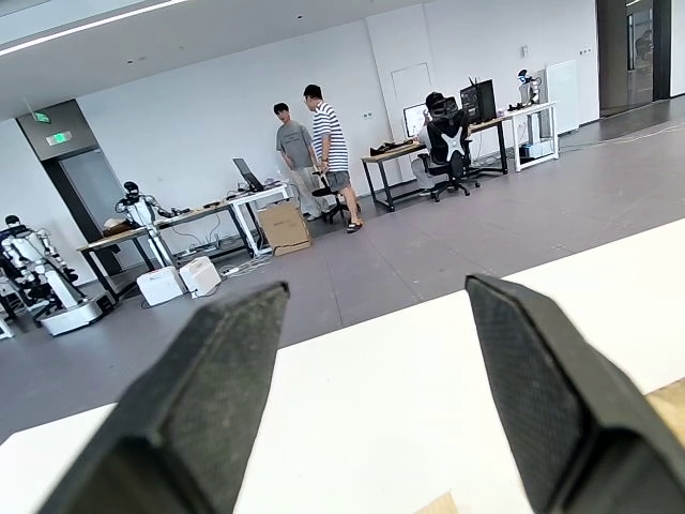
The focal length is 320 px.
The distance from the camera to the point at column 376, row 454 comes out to 282 millimetres.
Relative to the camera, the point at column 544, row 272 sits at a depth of 447 millimetres.
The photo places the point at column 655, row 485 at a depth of 45 millimetres.
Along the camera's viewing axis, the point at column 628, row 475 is 49 millimetres out.
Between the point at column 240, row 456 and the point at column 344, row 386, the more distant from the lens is the point at column 344, row 386.
